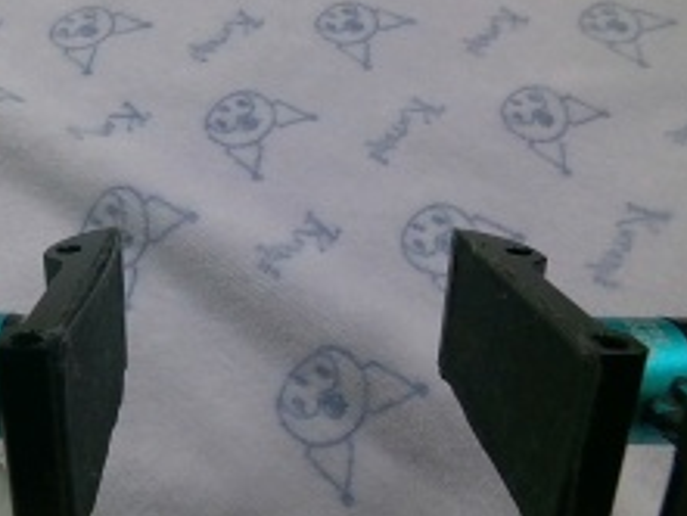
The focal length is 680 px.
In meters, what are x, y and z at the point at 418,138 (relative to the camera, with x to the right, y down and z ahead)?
(0.019, -0.032, 0.187)

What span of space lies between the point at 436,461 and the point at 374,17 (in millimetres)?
139

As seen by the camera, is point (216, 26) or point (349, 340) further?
point (216, 26)

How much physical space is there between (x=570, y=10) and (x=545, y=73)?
0.111 feet

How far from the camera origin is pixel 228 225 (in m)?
0.161

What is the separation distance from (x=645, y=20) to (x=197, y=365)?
0.182m

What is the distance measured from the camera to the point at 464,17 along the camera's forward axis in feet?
0.722

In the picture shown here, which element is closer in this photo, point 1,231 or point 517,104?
point 1,231

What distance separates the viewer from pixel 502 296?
0.093 metres

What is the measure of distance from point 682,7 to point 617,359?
0.661ft

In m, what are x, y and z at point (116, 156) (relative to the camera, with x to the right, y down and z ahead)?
(-0.059, -0.026, 0.168)

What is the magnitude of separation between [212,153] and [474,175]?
0.222 feet

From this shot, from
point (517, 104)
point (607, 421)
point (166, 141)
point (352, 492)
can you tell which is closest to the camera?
point (607, 421)

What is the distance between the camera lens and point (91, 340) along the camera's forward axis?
0.079 m

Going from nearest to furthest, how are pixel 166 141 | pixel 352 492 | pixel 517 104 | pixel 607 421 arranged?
1. pixel 607 421
2. pixel 352 492
3. pixel 166 141
4. pixel 517 104

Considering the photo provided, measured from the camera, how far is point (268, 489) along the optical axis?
0.422 ft

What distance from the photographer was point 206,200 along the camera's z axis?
0.540 ft

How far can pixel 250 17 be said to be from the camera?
0.679 ft

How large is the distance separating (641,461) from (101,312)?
0.333 ft

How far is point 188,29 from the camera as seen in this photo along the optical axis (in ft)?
0.654

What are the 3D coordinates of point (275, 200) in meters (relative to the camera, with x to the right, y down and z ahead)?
(-0.017, -0.014, 0.168)

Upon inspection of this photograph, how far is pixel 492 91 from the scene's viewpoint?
202 mm

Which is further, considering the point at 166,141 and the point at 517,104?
the point at 517,104
